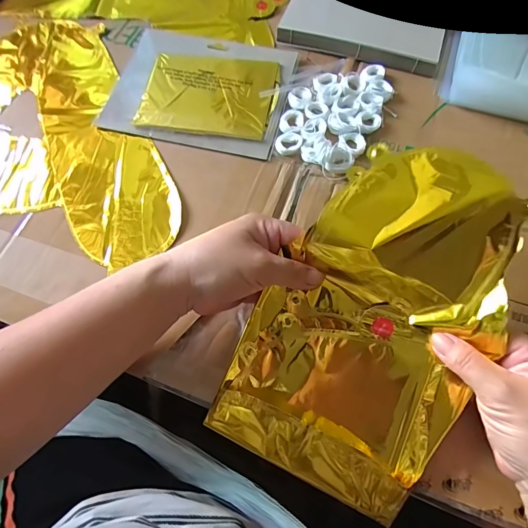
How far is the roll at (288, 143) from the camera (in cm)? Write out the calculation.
Edges: (274, 143), (302, 143)
Physical size: about 2.9 cm
Apparent size = 302 - 274 = 28 px
Focal length: about 380 px
Depth = focal length * physical size / apparent size = 380 * 2.9 / 28 = 39.4 cm
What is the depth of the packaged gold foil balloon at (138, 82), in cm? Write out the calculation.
Edges: (121, 74), (284, 106)
Physical size: about 19.2 cm
Apparent size = sqrt((284 - 121)^2 + (106 - 74)^2) = 166 px
Depth = focal length * physical size / apparent size = 380 * 19.2 / 166 = 44.0 cm
